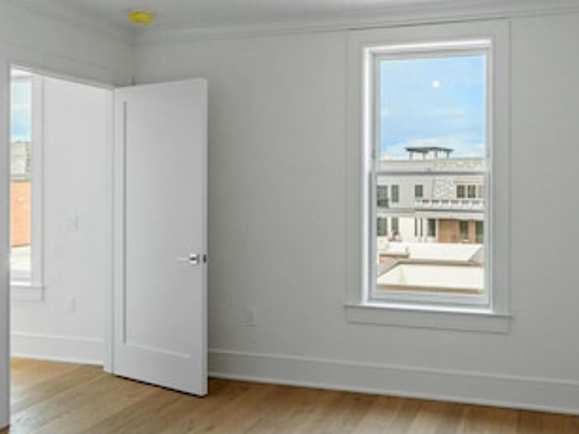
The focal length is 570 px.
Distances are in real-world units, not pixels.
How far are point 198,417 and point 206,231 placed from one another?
1.19m

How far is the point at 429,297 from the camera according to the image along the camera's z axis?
150 inches

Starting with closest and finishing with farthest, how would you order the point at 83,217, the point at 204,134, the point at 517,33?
the point at 517,33, the point at 204,134, the point at 83,217

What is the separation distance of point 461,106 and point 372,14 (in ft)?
2.77

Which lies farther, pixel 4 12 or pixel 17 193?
pixel 17 193

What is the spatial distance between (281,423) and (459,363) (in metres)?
1.17

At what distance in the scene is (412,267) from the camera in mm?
3904

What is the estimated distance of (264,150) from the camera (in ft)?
13.6

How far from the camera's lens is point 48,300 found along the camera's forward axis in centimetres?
503

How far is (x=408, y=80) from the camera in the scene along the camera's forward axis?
3.85 meters

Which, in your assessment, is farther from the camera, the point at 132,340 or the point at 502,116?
the point at 132,340

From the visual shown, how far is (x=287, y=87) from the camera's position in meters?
4.05

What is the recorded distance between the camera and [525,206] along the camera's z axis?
133 inches

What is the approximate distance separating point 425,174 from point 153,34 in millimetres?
2302

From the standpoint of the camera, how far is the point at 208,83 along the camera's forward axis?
13.9 ft

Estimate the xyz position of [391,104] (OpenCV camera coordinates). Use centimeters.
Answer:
(72, -79, 391)

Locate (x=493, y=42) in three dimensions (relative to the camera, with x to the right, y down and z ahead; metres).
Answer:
(1.29, -1.11, 3.43)

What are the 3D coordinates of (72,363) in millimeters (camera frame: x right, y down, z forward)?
(-1642, 1140, 4886)

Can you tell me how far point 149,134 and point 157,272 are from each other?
0.97m

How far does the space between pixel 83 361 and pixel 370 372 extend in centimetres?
236

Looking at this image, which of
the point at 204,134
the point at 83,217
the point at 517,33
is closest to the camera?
the point at 517,33

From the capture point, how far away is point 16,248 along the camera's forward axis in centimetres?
534
